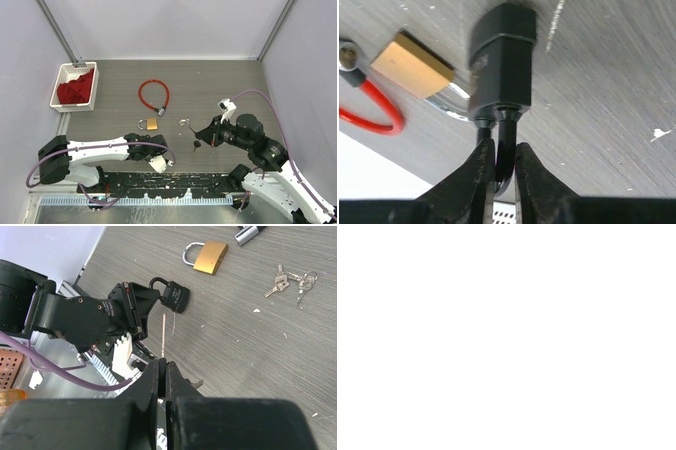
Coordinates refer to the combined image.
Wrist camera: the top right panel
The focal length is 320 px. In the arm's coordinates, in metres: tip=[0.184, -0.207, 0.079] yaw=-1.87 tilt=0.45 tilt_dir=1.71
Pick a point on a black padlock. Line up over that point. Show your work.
Black padlock: pixel (504, 54)
Spot straight below the gripper: (550, 43)
Offset right in the picture ≈ -0.013 m
Offset up in the picture ≈ 0.027 m, ignoring height (the point only appears below the landing spot because of the viewpoint)
Picture right, in the arm's axes = (cos(yaw), sin(yaw)) = (cos(-1.87), sin(-1.87)) = (-0.295, -0.956)
Picture up, in the arm's axes = (-sin(yaw), cos(yaw)) = (0.956, -0.295)
Move = offset right · picture right + offset up · picture up = -0.013 · (-0.295, -0.956) + 0.027 · (0.956, -0.295) = (0.030, 0.004) m
New position = tip + move = (0.184, -0.207) + (0.030, 0.004) = (0.214, -0.203) m
Length of the move = √(0.030² + 0.004²) = 0.030 m
Lined up to begin with (within 0.02 m)? 0.030 ≥ 0.02, so no
